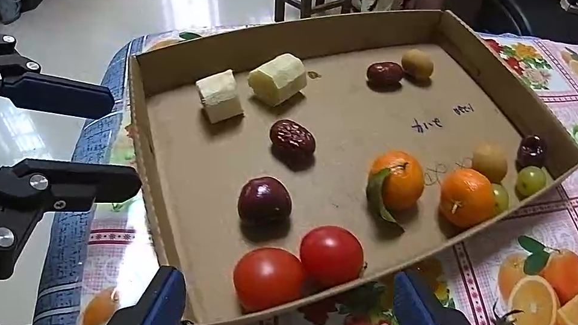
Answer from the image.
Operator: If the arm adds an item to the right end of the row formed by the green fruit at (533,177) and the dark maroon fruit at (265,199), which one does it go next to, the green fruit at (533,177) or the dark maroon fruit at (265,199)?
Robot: the green fruit
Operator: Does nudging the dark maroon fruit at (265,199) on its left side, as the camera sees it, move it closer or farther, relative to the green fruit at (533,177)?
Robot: closer
